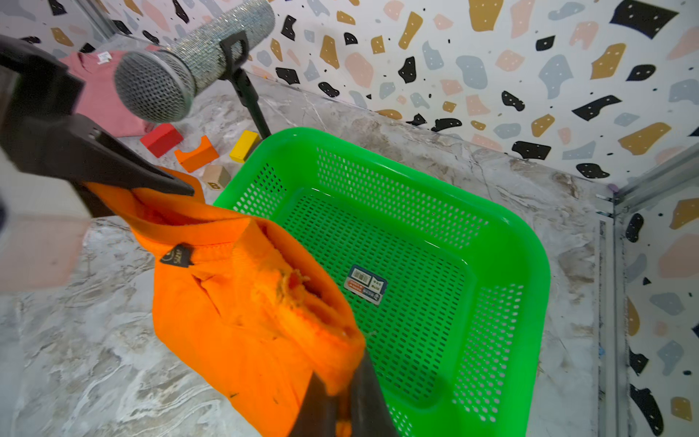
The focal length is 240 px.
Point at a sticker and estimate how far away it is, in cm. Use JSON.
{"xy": [365, 284], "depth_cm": 34.7}
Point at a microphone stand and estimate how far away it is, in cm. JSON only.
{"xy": [246, 90], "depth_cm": 30.6}
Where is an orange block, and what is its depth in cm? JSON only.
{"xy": [193, 160], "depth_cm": 42.6}
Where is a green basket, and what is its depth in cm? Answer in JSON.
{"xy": [452, 330], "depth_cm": 32.2}
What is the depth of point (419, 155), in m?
0.442
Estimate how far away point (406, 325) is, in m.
0.328
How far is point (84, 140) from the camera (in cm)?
12.5
